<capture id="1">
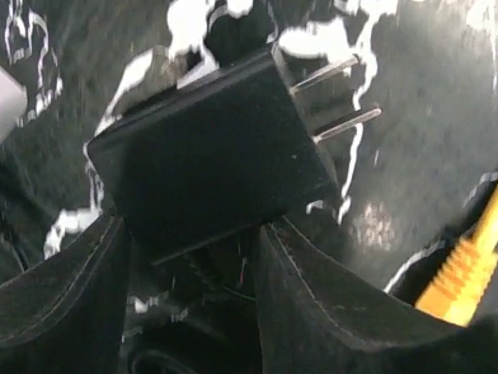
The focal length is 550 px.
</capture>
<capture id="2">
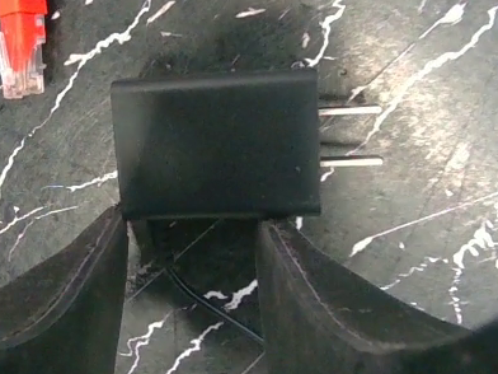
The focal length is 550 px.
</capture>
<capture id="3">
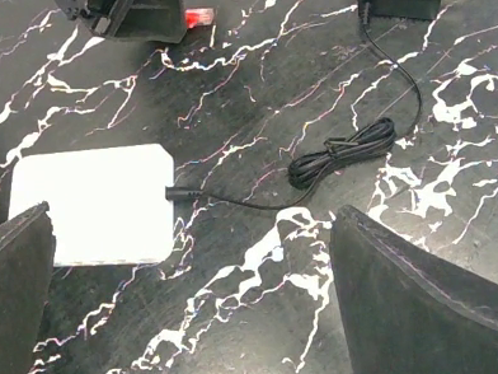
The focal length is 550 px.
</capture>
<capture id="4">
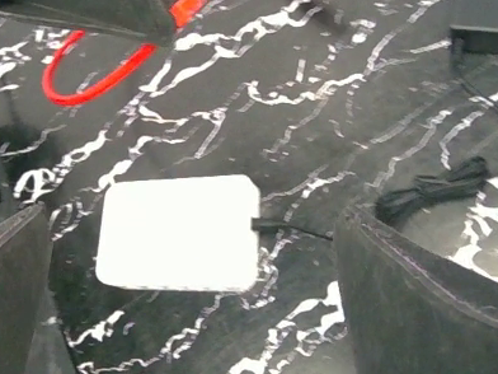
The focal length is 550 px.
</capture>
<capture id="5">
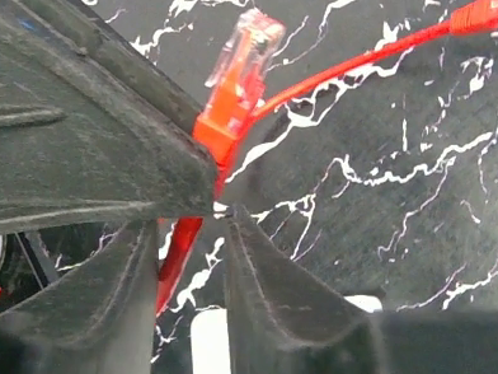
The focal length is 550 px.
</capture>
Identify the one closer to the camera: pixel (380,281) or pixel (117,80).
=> Pixel (117,80)
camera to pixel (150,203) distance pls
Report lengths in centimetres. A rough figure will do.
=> 11 centimeters
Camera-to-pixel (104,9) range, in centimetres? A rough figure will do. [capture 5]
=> 43 centimeters
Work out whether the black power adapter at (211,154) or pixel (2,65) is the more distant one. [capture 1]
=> Pixel (2,65)
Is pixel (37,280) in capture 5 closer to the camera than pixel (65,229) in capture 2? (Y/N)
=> N
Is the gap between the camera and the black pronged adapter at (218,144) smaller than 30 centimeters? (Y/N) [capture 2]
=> Y
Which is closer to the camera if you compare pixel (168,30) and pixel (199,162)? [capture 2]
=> Pixel (199,162)
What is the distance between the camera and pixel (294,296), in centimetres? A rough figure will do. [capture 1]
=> 9 centimeters
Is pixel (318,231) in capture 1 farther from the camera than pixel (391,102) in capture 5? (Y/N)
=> N
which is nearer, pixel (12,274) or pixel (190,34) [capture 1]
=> Pixel (190,34)
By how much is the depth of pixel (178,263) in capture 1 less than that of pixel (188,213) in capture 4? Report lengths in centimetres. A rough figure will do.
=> 19 centimeters
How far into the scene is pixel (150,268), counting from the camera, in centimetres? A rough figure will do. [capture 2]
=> 16 centimeters
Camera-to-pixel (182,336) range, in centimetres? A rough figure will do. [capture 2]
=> 17 centimeters
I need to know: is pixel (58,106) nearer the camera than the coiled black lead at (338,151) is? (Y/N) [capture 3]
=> N
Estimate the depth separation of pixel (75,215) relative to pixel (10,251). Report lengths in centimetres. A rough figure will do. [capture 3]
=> 22 centimeters
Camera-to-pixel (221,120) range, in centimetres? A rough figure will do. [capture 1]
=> 12 centimeters
